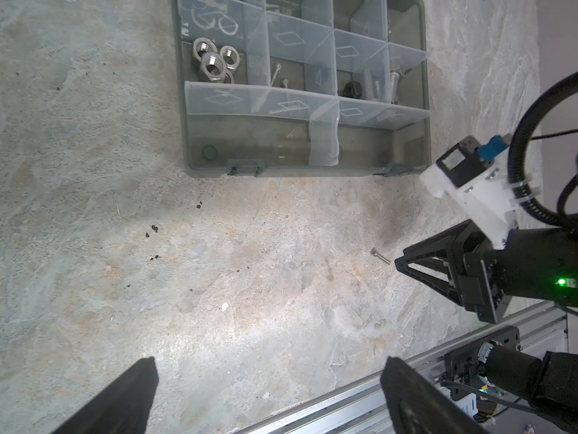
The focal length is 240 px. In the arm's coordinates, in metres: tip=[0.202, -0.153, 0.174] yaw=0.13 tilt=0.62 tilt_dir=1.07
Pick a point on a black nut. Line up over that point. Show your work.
Black nut: pixel (352, 89)
Going straight down, the gripper lands at: (203, 286)
Error right in the image: about 0.178 m
Error up in the image: about 0.218 m
Image right, in the arm's axes = (cos(yaw), sin(yaw)) = (cos(0.13), sin(0.13)) = (0.992, 0.130)
Image up, in the arm's axes = (-sin(yaw), cos(yaw)) = (-0.130, 0.992)
Move = error right * image right + error up * image up = 0.178 * (0.992, 0.130) + 0.218 * (-0.130, 0.992) = (0.148, 0.239) m
Goal = tip + move = (0.202, -0.153) + (0.148, 0.239) = (0.350, 0.086) m
Length of the move = sqrt(0.148^2 + 0.239^2) = 0.281 m
Already lined up (within 0.02 m)? 0.281 >= 0.02, so no
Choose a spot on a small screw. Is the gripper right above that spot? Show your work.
Small screw: pixel (379, 255)
Going straight down, the gripper lands at: (203, 286)
Error right in the image: about 0.237 m
Error up in the image: about 0.020 m
Image right, in the arm's axes = (cos(yaw), sin(yaw)) = (cos(0.13), sin(0.13)) = (0.992, 0.130)
Image up, in the arm's axes = (-sin(yaw), cos(yaw)) = (-0.130, 0.992)
Move = error right * image right + error up * image up = 0.237 * (0.992, 0.130) + 0.020 * (-0.130, 0.992) = (0.233, 0.051) m
Goal = tip + move = (0.202, -0.153) + (0.233, 0.051) = (0.435, -0.102) m
Length of the move = sqrt(0.233^2 + 0.051^2) = 0.239 m
Lined up (within 0.02 m)? 0.239 >= 0.02, so no
